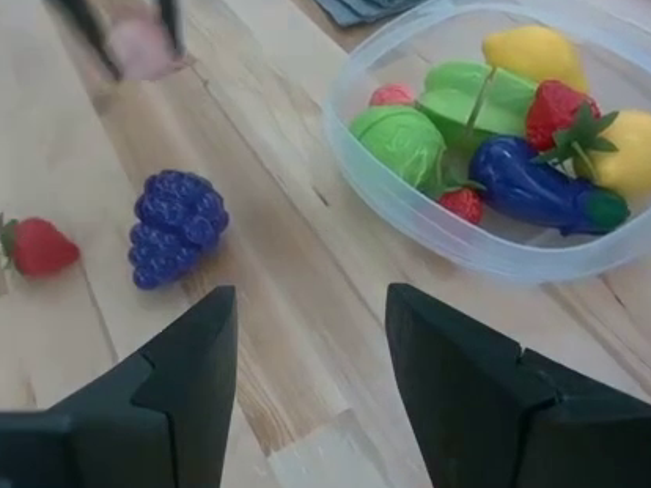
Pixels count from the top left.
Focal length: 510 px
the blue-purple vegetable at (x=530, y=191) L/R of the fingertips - Right.
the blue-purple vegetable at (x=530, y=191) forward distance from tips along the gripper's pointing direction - 13.5 cm.
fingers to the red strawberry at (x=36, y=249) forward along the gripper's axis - 15.5 cm.
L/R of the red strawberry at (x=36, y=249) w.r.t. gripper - Left.
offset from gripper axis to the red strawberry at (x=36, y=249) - 13.4 cm left / 5.8 cm down.
